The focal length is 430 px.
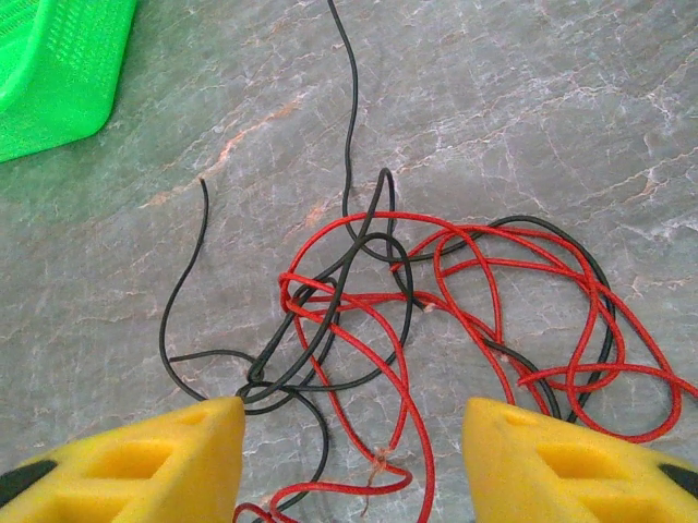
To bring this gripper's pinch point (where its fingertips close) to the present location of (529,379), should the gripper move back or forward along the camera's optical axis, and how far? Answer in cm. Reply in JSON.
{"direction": "forward", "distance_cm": 10.8}

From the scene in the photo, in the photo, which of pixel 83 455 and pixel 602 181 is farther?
pixel 602 181

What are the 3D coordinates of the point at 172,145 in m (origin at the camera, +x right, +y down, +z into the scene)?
(-0.164, -0.102, 0.384)

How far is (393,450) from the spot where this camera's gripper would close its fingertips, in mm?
156

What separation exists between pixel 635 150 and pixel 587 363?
0.372 ft

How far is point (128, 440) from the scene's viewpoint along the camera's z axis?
71 mm

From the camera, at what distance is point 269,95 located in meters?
0.348

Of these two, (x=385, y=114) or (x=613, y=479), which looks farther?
(x=385, y=114)

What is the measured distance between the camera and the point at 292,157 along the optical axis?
1.047ft

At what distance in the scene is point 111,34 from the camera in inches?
17.00

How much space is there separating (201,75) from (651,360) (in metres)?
0.406

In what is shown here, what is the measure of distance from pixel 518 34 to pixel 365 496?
0.291 metres

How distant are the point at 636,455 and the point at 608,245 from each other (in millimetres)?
174

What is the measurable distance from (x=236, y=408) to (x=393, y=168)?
0.716 ft

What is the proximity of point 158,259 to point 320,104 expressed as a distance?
0.600 feet

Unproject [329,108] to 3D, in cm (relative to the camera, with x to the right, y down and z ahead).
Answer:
(-1.7, -11.1, 31.6)

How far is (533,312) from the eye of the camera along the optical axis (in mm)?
220

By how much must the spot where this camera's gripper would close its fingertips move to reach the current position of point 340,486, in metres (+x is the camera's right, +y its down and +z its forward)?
(-0.007, 0.083, 0.125)

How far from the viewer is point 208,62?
395 millimetres

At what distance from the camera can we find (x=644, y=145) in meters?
0.219

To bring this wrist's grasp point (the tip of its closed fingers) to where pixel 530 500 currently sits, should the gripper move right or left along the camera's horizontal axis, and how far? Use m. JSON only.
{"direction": "right", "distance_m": 0.025}

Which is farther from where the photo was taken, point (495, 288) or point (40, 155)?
point (40, 155)

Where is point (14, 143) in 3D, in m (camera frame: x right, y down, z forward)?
(-0.349, -0.118, 0.436)

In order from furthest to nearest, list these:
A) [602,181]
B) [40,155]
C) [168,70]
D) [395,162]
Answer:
1. [40,155]
2. [168,70]
3. [395,162]
4. [602,181]

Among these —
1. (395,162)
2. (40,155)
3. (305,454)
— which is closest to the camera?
(305,454)

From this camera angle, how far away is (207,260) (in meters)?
0.328

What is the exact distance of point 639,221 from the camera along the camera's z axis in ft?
0.691
